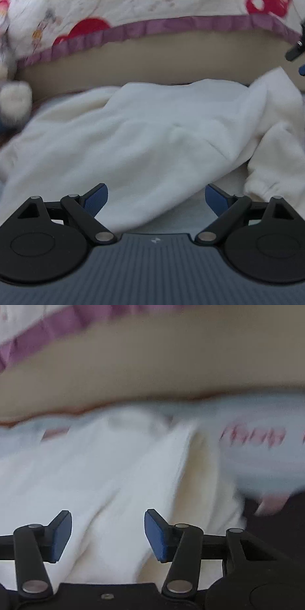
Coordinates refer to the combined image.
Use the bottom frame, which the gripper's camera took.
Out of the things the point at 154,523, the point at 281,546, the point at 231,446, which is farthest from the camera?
the point at 231,446

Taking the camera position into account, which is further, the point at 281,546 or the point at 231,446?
the point at 231,446

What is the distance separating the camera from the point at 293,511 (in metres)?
0.240

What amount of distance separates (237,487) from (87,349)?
0.276 m

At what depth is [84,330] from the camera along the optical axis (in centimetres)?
29.6

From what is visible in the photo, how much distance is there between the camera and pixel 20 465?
1.377 ft

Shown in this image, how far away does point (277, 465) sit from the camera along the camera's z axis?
0.270 meters

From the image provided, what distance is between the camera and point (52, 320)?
271 millimetres

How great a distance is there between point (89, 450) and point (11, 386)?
21.5cm

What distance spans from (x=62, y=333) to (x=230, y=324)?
0.222 meters

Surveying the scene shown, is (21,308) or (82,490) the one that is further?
(82,490)

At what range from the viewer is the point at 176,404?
0.366m

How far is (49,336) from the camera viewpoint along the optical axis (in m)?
0.296

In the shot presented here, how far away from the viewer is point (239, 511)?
26.2 centimetres

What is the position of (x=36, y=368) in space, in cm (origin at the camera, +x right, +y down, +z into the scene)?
(-19.0, -15.3, 36.6)

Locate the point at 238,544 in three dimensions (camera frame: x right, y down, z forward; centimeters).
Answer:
(3.2, 3.1, 8.2)

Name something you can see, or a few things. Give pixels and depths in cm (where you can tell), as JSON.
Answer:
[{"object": "tan band", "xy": [176, 364]}, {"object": "pale printed cloth", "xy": [291, 443], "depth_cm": 27.3}]

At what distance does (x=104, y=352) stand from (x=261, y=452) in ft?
0.824
